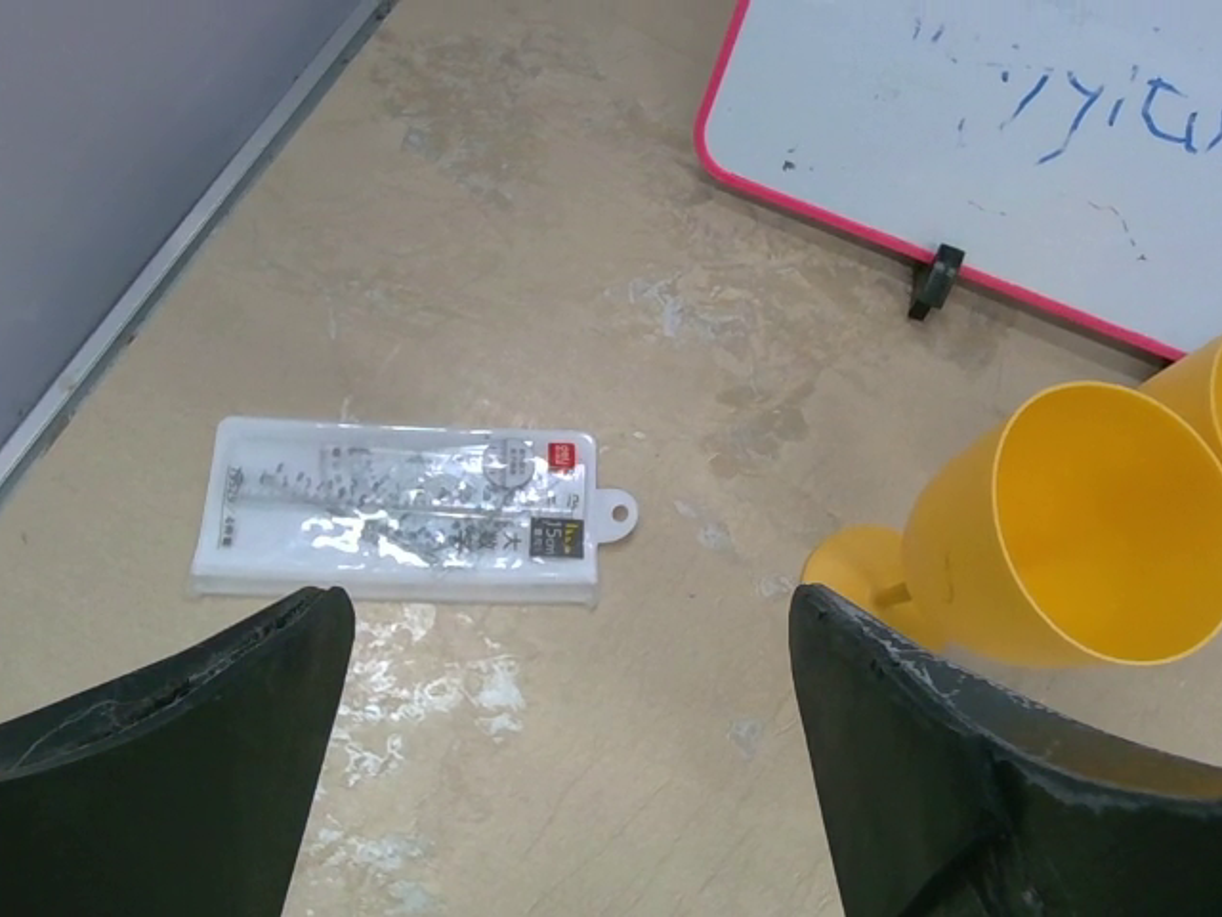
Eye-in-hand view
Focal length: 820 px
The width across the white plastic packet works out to 7.9 centimeters.
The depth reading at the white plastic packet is 37.3 centimeters.
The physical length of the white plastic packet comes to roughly 19.4 centimeters.
